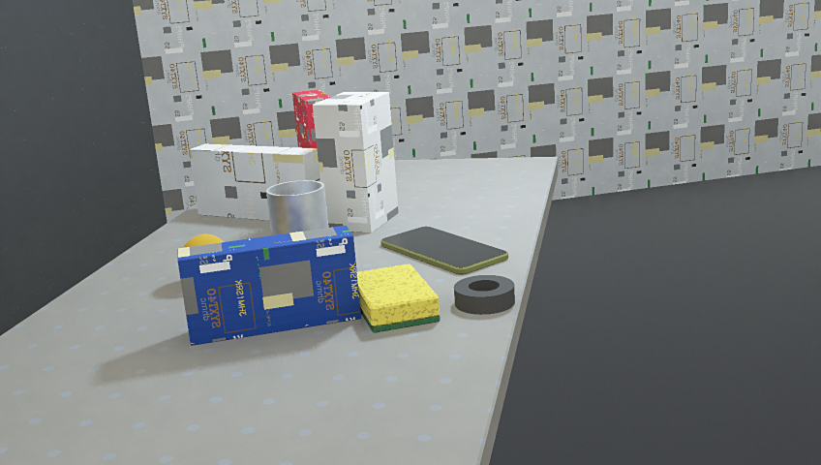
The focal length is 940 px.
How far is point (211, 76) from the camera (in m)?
3.96
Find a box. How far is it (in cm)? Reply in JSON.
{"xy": [246, 176], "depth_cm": 130.2}
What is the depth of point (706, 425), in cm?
239.9
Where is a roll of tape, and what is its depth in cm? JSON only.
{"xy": [484, 294], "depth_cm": 93.6}
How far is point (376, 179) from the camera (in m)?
1.23
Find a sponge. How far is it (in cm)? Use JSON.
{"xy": [396, 298], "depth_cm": 92.1}
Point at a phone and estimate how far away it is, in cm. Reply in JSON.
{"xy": [444, 250], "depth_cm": 110.9}
